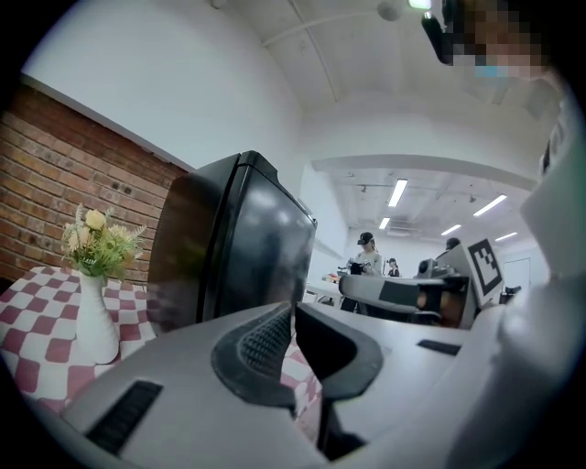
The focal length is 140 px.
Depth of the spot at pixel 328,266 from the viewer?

378 centimetres

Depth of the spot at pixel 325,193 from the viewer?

273 centimetres

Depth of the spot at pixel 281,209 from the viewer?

29 centimetres

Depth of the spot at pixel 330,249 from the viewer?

348 centimetres

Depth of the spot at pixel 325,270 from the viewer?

362 centimetres

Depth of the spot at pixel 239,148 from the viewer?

87 centimetres

